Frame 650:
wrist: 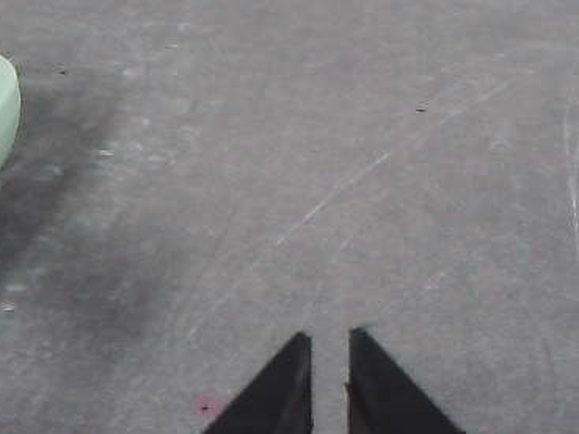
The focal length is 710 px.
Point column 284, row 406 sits 0.094 m from the camera.
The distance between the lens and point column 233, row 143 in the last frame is 0.394 m.
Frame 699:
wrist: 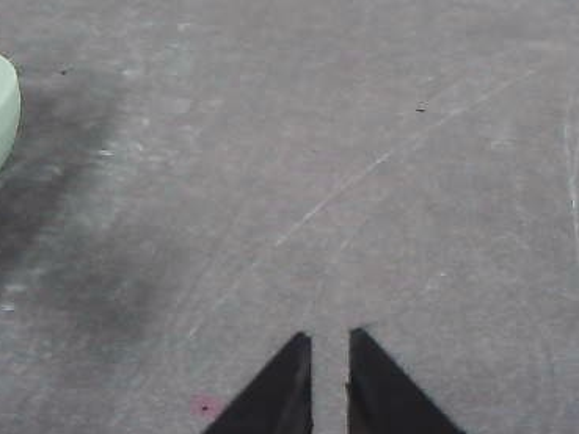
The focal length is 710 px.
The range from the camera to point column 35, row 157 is 0.366 m.
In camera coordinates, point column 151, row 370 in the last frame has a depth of 0.265 m.
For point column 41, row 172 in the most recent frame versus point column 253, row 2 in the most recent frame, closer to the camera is point column 41, row 172 in the most recent frame.
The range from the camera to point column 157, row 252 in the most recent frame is 0.316 m.
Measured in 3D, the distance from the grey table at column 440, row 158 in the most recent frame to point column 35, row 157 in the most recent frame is 0.217 m.
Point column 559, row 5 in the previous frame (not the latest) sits 0.633 m from the camera.
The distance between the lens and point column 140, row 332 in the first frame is 0.278 m.
